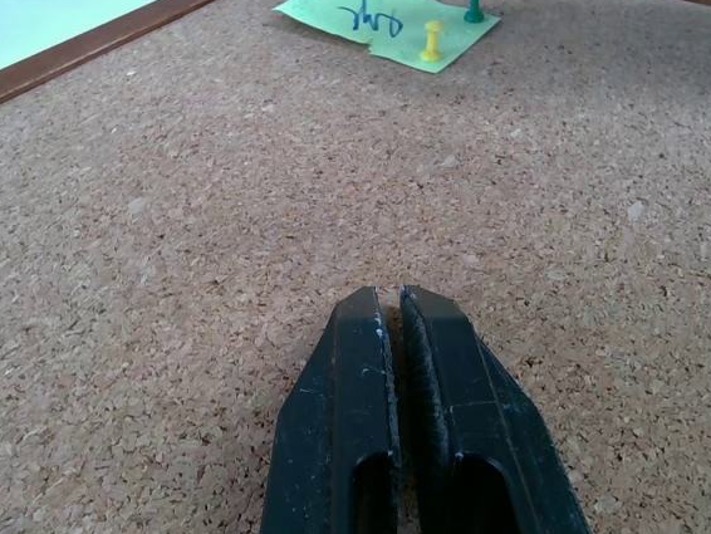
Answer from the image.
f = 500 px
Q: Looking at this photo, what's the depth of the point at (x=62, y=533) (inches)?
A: About 3.2 inches from the camera.
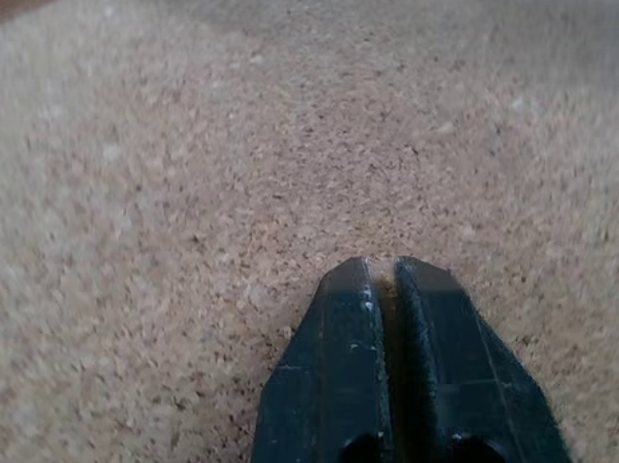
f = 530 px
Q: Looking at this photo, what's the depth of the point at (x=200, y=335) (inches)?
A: About 4.0 inches from the camera.
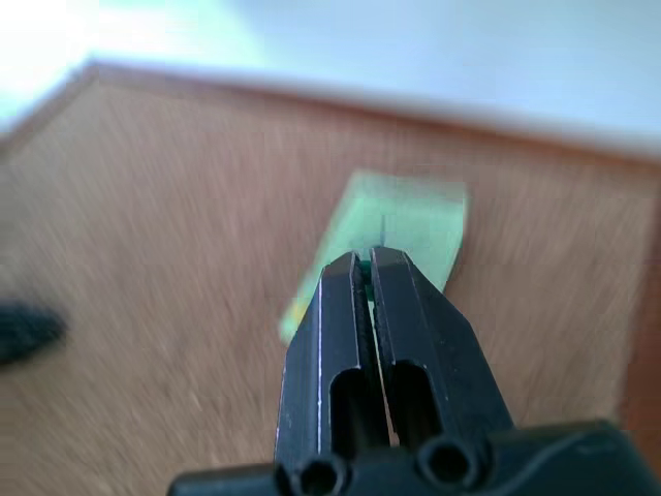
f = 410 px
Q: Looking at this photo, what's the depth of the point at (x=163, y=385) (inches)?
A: About 6.4 inches from the camera.
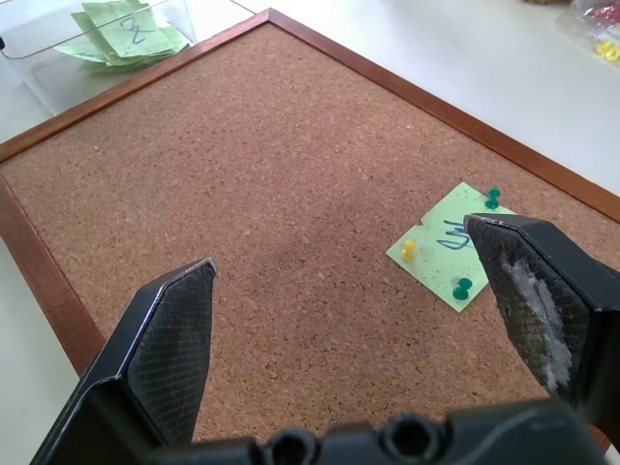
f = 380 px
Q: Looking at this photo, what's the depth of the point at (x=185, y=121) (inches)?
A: About 11.6 inches from the camera.
